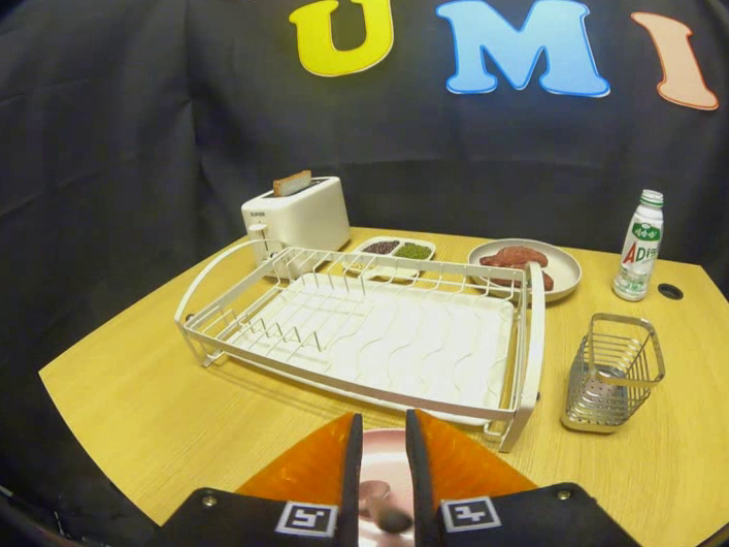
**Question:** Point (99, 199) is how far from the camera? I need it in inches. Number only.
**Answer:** 26.7

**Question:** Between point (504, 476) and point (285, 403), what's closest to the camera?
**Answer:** point (504, 476)

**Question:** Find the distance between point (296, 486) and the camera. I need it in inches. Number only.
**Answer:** 3.1

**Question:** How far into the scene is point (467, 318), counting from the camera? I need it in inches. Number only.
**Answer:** 17.1

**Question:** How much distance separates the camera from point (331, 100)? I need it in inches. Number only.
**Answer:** 28.8

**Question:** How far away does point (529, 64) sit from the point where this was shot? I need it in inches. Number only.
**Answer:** 19.6

